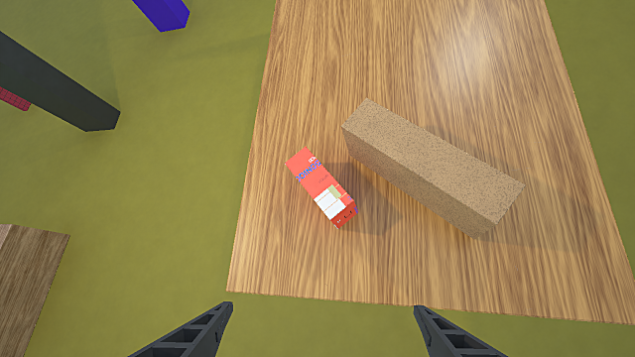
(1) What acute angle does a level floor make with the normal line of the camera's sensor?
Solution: 64 degrees.
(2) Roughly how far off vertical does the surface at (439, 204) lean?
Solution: 0 degrees.
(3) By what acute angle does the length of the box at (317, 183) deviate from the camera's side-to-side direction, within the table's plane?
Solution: 53 degrees.
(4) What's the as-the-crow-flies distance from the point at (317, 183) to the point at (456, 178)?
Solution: 0.19 meters.
